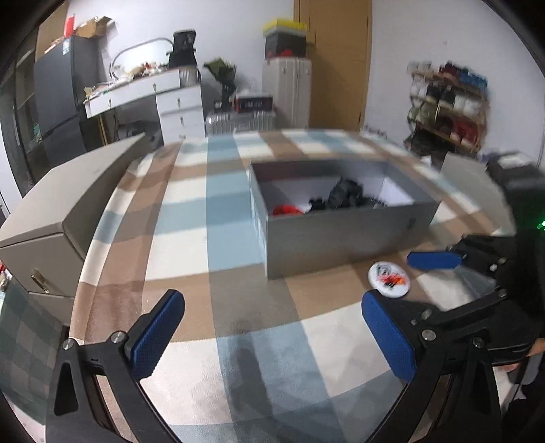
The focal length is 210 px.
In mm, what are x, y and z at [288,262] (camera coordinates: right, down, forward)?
(12, 23, 163)

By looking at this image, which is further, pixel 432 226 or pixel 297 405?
pixel 432 226

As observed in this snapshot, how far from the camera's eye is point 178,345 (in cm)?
12.6

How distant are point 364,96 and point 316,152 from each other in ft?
7.38

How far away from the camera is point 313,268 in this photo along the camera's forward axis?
0.579 ft

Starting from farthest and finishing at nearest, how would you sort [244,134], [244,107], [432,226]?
1. [244,107]
2. [244,134]
3. [432,226]

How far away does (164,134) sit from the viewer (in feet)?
4.32

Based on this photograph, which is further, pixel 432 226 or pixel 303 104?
pixel 303 104

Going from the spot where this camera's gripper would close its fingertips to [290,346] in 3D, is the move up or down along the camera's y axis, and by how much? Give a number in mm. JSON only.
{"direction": "down", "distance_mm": 45}

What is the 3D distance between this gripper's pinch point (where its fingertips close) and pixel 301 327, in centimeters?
4.2

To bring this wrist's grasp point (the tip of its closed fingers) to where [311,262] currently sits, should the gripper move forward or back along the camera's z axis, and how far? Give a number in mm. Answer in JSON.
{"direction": "forward", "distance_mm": 39}

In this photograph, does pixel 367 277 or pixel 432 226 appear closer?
pixel 367 277

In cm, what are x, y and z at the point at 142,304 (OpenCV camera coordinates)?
(-11.2, 6.2, 14.7)

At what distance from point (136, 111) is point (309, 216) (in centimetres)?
214.4

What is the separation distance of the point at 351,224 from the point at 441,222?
0.713ft

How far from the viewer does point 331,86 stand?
174.0 centimetres

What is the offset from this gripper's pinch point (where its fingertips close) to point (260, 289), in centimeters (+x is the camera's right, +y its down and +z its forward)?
(-1.0, 1.2, 3.7)

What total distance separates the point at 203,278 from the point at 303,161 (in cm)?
15.2

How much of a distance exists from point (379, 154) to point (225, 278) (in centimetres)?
45.3

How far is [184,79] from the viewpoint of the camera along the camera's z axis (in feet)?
3.58

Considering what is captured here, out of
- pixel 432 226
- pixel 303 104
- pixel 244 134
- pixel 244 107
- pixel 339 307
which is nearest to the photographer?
pixel 339 307

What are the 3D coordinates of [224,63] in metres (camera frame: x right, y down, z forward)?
(-0.380, -1.321, 1.211)

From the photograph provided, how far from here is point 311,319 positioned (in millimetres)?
148

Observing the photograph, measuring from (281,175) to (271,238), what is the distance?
0.10m

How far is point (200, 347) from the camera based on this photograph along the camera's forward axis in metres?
0.13

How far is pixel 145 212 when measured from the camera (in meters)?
0.24

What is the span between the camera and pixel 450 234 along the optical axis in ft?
0.72
